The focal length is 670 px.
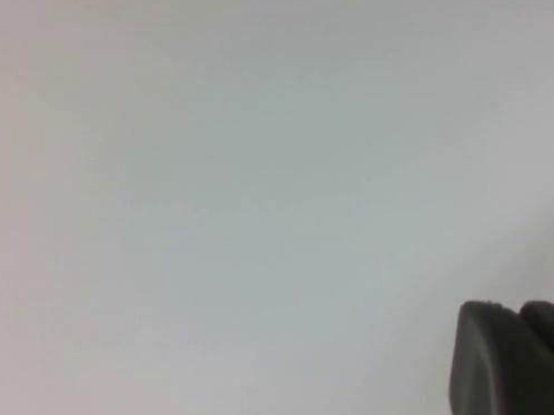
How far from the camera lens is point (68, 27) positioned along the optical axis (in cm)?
66.8

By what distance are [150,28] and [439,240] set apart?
15.09 inches

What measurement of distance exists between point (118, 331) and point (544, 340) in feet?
2.207

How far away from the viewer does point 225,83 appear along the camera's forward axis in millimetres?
707

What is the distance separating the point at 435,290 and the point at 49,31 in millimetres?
490

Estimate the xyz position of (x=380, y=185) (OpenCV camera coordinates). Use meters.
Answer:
(0.113, -0.024, 0.738)

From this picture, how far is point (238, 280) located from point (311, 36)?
0.273 metres

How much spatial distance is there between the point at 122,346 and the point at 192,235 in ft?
0.471

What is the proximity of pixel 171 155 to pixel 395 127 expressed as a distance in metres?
0.244

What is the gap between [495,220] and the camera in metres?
0.744

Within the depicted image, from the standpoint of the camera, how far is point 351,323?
2.450ft

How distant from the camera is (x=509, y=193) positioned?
74.2 centimetres

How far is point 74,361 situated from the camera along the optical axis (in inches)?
28.37

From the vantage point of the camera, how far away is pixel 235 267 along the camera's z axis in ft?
2.400

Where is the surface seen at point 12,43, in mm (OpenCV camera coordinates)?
(-264, -164, 667)

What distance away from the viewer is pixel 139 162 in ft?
2.321

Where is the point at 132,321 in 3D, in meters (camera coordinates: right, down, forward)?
(-0.157, 0.124, 0.727)

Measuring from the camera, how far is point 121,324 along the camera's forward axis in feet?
2.379
